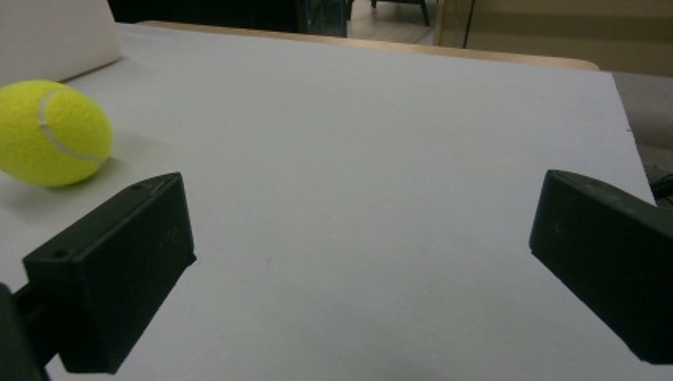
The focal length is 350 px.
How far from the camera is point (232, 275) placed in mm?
166

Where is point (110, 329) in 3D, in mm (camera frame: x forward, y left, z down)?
(60, 40, 25)

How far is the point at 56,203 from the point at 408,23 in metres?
2.963

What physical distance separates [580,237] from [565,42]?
158.5cm

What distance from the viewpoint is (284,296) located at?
156 millimetres

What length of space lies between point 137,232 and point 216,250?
4.55 inches

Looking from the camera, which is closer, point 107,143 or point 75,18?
point 107,143

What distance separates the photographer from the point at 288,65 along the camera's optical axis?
0.393 metres

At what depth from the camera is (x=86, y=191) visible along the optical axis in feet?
0.743

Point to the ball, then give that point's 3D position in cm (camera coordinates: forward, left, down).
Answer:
(51,134), at (19.5, 16.2, -3.2)

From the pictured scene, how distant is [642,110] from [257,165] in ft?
6.592

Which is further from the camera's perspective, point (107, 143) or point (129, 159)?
point (129, 159)

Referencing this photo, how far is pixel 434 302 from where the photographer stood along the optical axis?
148mm

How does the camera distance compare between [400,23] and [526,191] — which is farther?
[400,23]

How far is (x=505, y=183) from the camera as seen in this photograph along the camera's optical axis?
20.5 cm

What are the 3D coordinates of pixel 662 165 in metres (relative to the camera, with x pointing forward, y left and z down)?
(1.282, -1.222, -0.091)

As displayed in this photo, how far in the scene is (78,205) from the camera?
0.215 meters

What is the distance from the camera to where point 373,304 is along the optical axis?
0.150 metres
